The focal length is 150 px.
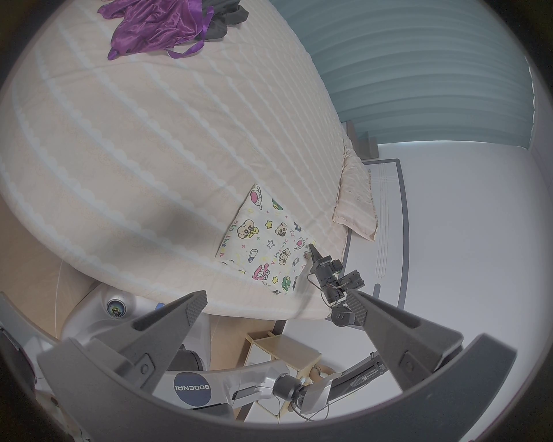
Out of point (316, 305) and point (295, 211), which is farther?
point (316, 305)

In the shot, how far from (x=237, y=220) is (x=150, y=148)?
0.215 m

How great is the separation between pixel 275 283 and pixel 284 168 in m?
0.346

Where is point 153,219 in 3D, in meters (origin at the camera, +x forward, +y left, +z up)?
(0.197, 0.194, 0.002)

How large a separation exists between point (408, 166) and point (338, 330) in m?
1.518

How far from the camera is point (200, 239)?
10.30 inches

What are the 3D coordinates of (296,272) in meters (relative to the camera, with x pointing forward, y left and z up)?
(0.466, -0.068, -0.168)

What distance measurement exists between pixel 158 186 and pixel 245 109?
0.288 meters

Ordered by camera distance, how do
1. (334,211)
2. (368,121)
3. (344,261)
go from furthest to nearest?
1. (368,121)
2. (344,261)
3. (334,211)

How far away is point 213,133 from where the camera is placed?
0.885ft

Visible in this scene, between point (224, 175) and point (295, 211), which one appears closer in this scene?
point (224, 175)

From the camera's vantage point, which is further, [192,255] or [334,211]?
[334,211]

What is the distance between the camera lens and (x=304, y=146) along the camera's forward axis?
56.1cm

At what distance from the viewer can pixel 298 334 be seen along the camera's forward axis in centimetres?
96.6

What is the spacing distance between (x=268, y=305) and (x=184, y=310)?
1.334 ft

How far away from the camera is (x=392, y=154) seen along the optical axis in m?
1.219

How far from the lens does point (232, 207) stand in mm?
316

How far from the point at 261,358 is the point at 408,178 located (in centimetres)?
175.9

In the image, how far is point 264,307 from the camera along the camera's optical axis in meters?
0.404

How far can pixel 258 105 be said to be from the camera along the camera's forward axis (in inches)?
14.23

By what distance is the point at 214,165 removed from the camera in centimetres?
27.9

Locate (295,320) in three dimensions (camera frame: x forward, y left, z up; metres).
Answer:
(1.038, -0.158, -0.784)

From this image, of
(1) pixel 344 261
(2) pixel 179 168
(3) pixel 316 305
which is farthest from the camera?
(1) pixel 344 261
